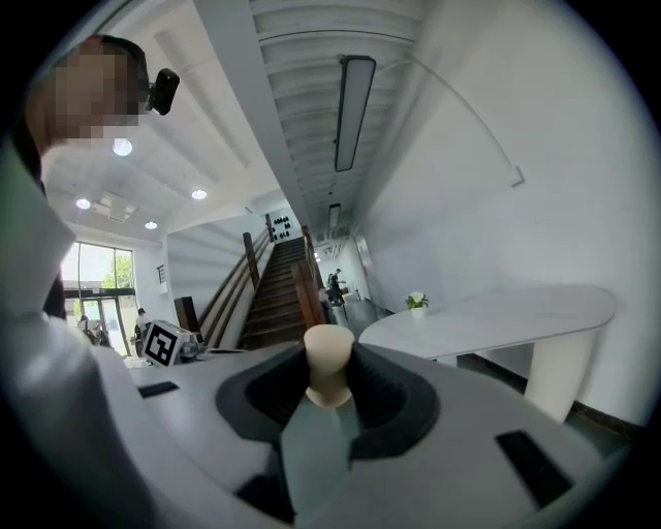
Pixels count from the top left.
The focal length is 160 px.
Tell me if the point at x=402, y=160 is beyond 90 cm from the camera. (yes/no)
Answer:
Yes.
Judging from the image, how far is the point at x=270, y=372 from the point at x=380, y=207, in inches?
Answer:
approx 101.5 in
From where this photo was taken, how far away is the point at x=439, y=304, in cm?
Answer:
86.8 cm or so.
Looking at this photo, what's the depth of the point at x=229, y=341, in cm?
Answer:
The camera is 183.4 cm from the point at x=229, y=341.
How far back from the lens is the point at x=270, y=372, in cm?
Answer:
It's about 6.8 cm away.
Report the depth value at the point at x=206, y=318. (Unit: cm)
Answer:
Roughly 158.5 cm.
